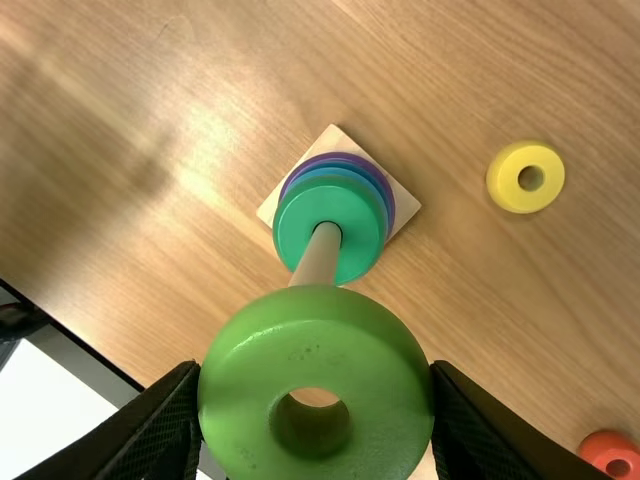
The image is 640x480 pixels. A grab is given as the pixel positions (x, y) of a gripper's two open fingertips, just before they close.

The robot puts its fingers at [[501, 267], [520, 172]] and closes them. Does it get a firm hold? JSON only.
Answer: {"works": false, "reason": "finger_hits_object"}

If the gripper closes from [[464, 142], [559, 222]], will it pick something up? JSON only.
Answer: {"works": true}

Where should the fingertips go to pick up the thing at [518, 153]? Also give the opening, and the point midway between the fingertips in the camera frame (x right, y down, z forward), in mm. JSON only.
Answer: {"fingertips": [[503, 223], [535, 124]], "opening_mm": 69, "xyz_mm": [142, -46, 268]}

